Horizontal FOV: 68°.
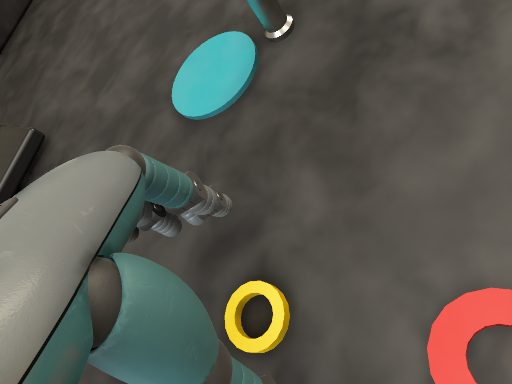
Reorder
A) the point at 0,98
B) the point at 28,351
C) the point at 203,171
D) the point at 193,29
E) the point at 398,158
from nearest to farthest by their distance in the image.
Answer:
the point at 28,351
the point at 398,158
the point at 203,171
the point at 193,29
the point at 0,98

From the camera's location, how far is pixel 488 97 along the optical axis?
209 millimetres

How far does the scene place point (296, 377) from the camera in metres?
0.20

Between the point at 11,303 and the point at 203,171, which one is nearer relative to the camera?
the point at 11,303

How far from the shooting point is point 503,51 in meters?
0.21

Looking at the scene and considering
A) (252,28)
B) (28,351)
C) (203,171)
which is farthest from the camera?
(252,28)

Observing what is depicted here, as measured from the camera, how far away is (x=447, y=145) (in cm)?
21.0

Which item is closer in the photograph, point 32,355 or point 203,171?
point 32,355

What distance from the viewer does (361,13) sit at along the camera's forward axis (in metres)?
0.28

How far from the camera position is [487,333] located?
6.60 inches

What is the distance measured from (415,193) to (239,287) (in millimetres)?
115

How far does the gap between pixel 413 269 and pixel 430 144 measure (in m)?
0.07

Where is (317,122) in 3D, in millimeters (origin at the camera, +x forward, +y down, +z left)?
(262, -48, -42)

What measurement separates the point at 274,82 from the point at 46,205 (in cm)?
23.2

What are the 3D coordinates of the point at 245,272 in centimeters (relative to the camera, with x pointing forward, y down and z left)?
(24.3, 5.1, 0.7)

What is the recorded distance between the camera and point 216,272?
0.835 feet

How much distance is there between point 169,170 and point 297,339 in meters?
0.12

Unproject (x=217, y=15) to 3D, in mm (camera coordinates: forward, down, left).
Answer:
(378, -175, 38)

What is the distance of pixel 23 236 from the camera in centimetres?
8.4

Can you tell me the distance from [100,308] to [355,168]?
0.586 ft

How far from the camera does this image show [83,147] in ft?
1.34

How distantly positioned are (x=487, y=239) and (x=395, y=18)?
16.5 cm

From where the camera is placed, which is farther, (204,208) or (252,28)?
(252,28)
